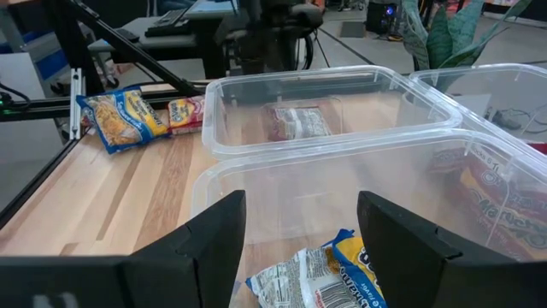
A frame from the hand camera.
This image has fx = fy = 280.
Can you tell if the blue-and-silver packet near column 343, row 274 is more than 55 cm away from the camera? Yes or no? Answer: No
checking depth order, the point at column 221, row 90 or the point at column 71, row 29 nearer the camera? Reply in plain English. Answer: The point at column 221, row 90, by the look of it.
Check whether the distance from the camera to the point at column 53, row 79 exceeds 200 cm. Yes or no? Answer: Yes
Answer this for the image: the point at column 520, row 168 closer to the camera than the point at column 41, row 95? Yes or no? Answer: Yes
